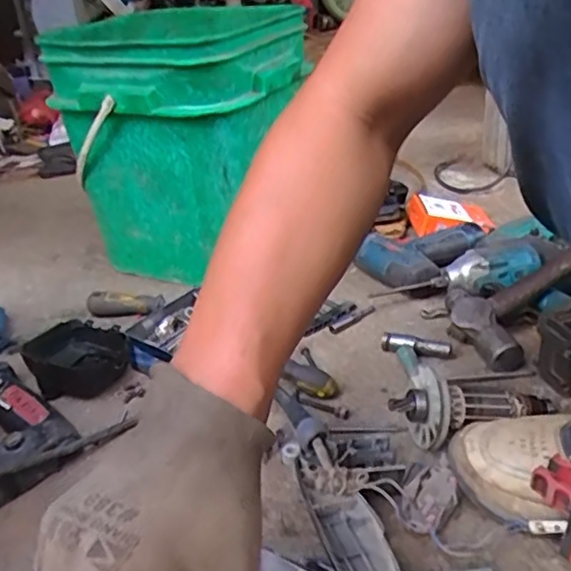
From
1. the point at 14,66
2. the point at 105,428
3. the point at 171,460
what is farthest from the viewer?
the point at 14,66

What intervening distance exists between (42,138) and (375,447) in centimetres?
145.5

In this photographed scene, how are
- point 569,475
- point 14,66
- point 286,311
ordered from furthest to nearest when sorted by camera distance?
point 14,66, point 569,475, point 286,311

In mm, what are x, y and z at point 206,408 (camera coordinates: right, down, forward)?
(-35, 54, 266)

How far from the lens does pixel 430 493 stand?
506 millimetres

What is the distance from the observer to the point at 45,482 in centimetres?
57.3

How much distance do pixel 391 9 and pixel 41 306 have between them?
70.3 cm

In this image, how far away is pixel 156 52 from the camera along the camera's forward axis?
0.686 meters

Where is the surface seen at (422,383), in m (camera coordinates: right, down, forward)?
(0.131, 0.093, 0.576)

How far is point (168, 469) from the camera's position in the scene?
9.56 inches

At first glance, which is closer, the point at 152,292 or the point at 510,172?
the point at 152,292

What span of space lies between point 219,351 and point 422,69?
19.3 centimetres

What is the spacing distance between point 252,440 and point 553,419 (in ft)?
1.167

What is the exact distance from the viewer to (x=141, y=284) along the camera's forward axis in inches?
34.80

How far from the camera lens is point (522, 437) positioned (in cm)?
50.5

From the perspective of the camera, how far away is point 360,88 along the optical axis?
1.144 ft

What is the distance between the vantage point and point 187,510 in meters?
0.229

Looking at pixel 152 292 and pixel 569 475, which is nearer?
pixel 569 475

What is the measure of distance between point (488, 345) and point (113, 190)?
21.19 inches

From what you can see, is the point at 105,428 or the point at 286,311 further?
the point at 105,428

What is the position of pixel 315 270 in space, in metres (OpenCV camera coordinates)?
(0.016, -0.008, 0.332)

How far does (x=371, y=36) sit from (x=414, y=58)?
0.096 ft

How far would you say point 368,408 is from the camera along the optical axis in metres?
0.630
